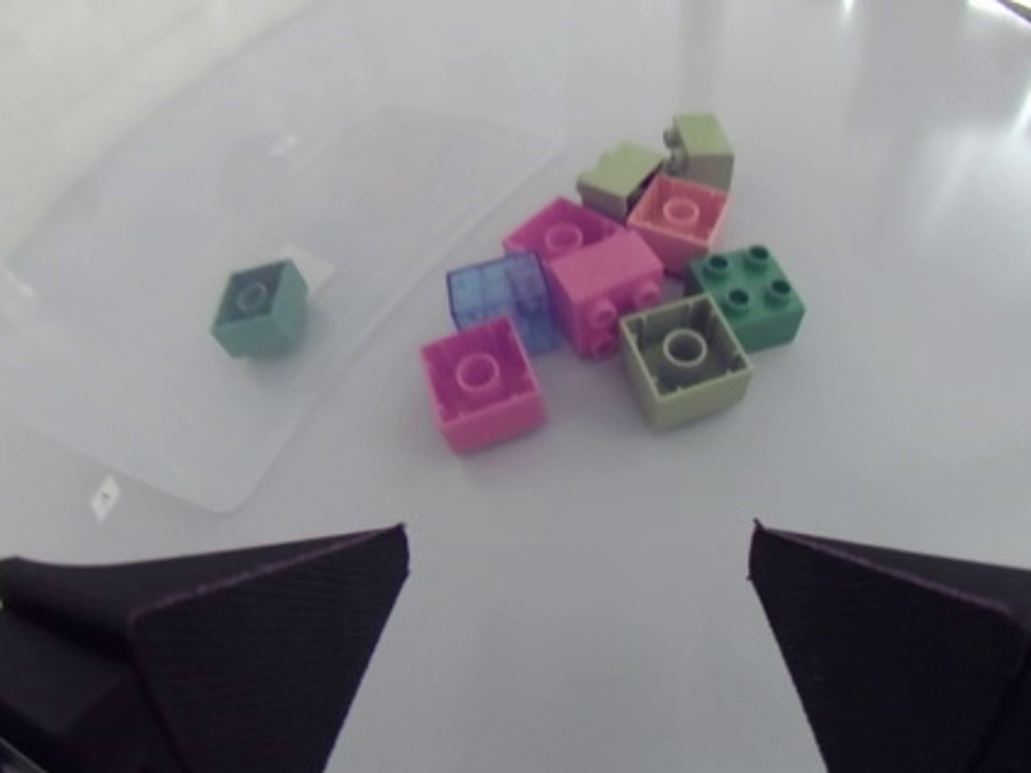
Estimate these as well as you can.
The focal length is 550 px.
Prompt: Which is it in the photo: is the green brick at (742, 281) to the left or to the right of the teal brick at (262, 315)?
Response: Right.

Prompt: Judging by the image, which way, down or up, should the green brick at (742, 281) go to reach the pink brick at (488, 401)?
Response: Down.

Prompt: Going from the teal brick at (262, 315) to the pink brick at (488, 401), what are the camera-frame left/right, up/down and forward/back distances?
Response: Right: 9.5 cm; down: 3.3 cm; back: 2.3 cm.

